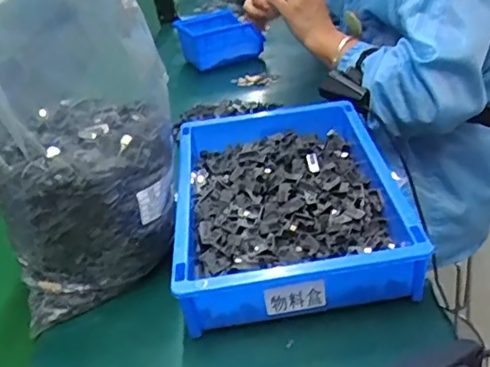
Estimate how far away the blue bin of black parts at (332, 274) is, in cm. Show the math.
Edge pixels: (174, 245), (433, 246)
Real span ~ 26.7 cm
Apparent span = sqrt((433 - 174)**2 + (246 - 245)**2) = 259 px
Focal length ~ 560 px
Depth = focal length * real span / apparent span = 560 * 26.7 / 259 = 57.7 cm
